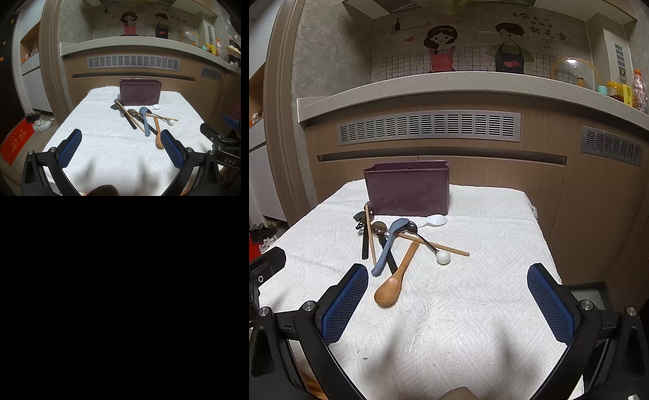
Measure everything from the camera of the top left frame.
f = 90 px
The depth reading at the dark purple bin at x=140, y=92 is 38.9 cm.
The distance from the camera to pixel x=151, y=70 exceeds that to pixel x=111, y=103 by 7.2 cm.
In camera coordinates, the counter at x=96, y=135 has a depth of 26.6 cm.
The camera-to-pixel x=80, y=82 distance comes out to 60.9 cm.
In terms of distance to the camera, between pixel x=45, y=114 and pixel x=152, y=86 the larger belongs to pixel x=45, y=114.
